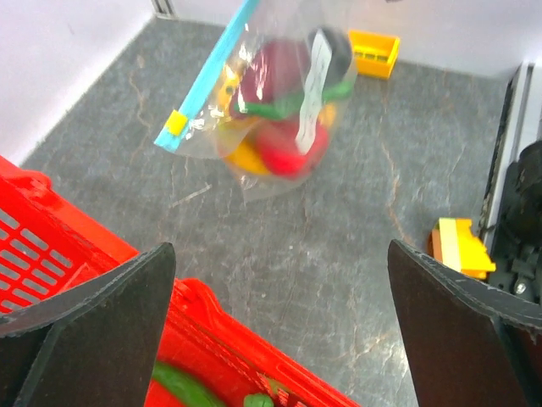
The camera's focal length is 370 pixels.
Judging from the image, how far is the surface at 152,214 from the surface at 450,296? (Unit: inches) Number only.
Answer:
19.7
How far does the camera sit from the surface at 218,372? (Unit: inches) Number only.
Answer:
16.2
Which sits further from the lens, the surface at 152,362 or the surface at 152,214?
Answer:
surface at 152,214
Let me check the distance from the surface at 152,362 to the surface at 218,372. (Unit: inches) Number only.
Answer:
12.6
